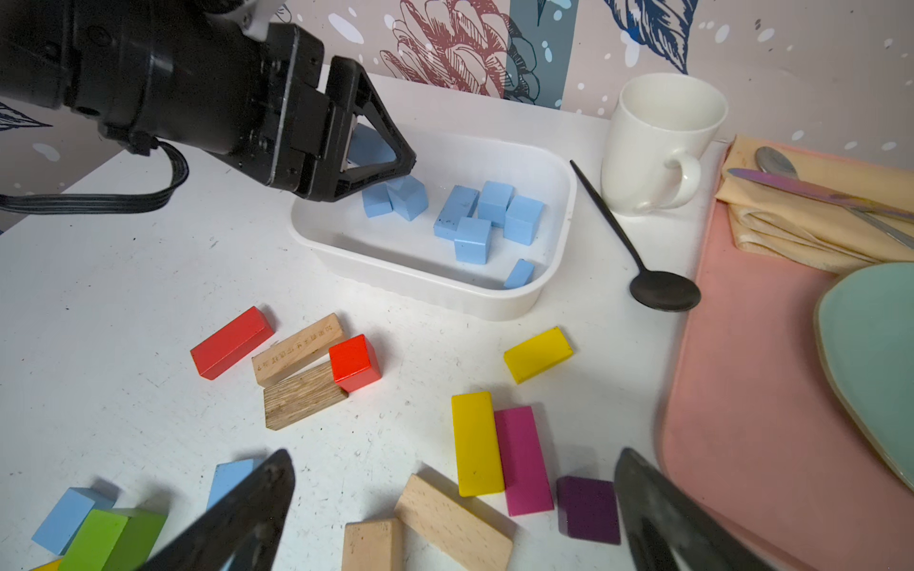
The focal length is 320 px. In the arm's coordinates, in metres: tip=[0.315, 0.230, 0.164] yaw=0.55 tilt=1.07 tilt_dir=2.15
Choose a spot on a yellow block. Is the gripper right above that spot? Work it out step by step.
Yellow block: at (480, 478)
Going straight down, the gripper lands at: (467, 494)
Gap right in the image ~ 0.008 m
Gap up in the image ~ 0.008 m
Image right, in the arm's axes = (cos(yaw), sin(yaw)) = (cos(0.55), sin(0.55)) = (0.853, 0.523)
Image up, in the arm's axes = (-sin(yaw), cos(yaw)) = (-0.523, 0.853)
Move = gap right * image right + gap up * image up = 0.008 * (0.853, 0.523) + 0.008 * (-0.523, 0.853) = (0.003, 0.011) m
New position = tip + move = (0.315, 0.230) + (0.003, 0.011) = (0.318, 0.241) m
Distance to move = sqrt(0.003**2 + 0.011**2) = 0.011 m
Lined up (within 0.02 m)? 0.011 < 0.02, so yes
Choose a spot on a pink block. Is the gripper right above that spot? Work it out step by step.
Pink block: at (528, 494)
Going straight down, the gripper lands at: (467, 494)
Gap right in the image ~ 0.039 m
Gap up in the image ~ 0.001 m
Image right, in the arm's axes = (cos(yaw), sin(yaw)) = (cos(0.55), sin(0.55)) = (0.853, 0.523)
Image up, in the arm's axes = (-sin(yaw), cos(yaw)) = (-0.523, 0.853)
Move = gap right * image right + gap up * image up = 0.039 * (0.853, 0.523) + 0.001 * (-0.523, 0.853) = (0.033, 0.021) m
New position = tip + move = (0.315, 0.230) + (0.033, 0.021) = (0.348, 0.251) m
Distance to move = sqrt(0.033**2 + 0.021**2) = 0.039 m
Lined up (within 0.02 m)? 0.039 >= 0.02, so no
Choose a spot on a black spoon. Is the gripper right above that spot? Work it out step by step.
Black spoon: at (661, 290)
Going straight down, the gripper lands at: (467, 494)
Gap right in the image ~ 0.165 m
Gap up in the image ~ 0.137 m
Image right, in the arm's axes = (cos(yaw), sin(yaw)) = (cos(0.55), sin(0.55)) = (0.853, 0.523)
Image up, in the arm's axes = (-sin(yaw), cos(yaw)) = (-0.523, 0.853)
Move = gap right * image right + gap up * image up = 0.165 * (0.853, 0.523) + 0.137 * (-0.523, 0.853) = (0.069, 0.203) m
New position = tip + move = (0.315, 0.230) + (0.069, 0.203) = (0.384, 0.433) m
Distance to move = sqrt(0.069**2 + 0.203**2) = 0.214 m
Lined up (within 0.02 m)? 0.214 >= 0.02, so no
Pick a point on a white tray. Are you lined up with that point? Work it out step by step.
White tray: at (468, 161)
Going straight down, the gripper lands at: (467, 494)
Gap right in the image ~ 0.005 m
Gap up in the image ~ 0.280 m
Image right, in the arm's axes = (cos(yaw), sin(yaw)) = (cos(0.55), sin(0.55)) = (0.853, 0.523)
Image up, in the arm's axes = (-sin(yaw), cos(yaw)) = (-0.523, 0.853)
Move = gap right * image right + gap up * image up = 0.005 * (0.853, 0.523) + 0.280 * (-0.523, 0.853) = (-0.142, 0.241) m
New position = tip + move = (0.315, 0.230) + (-0.142, 0.241) = (0.173, 0.471) m
Distance to move = sqrt((-0.142)**2 + 0.241**2) = 0.280 m
Lined up (within 0.02 m)? 0.280 >= 0.02, so no
